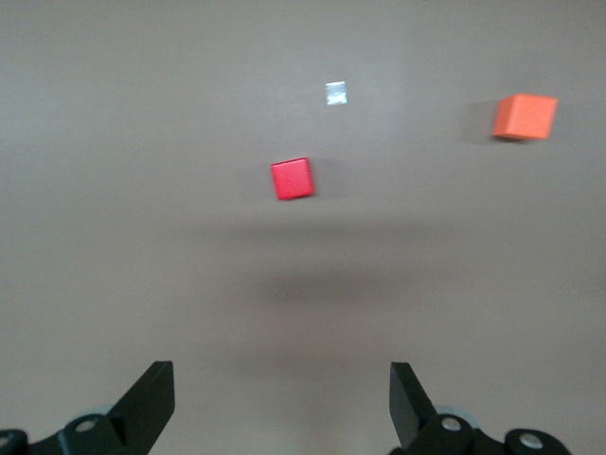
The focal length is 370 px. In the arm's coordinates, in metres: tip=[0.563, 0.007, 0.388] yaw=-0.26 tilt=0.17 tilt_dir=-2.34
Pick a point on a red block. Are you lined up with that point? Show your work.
Red block: at (291, 174)
Spot straight below the gripper: (321, 210)
Gap right in the image ≈ -0.037 m
Gap up in the image ≈ 0.057 m
Image right, in the arm's axes = (cos(yaw), sin(yaw)) = (cos(-0.26), sin(-0.26)) = (0.966, -0.257)
Image up, in the arm's axes = (-sin(yaw), cos(yaw)) = (0.257, 0.966)
Move = gap right × image right + gap up × image up = -0.037 × (0.966, -0.257) + 0.057 × (0.257, 0.966) = (-0.021, 0.065) m
Target = tip + move = (0.563, 0.007) + (-0.021, 0.065) = (0.542, 0.072) m
Distance to move = √((-0.021)² + 0.065²) = 0.068 m
Lined up (within 0.02 m)? 0.068 ≥ 0.02, so no
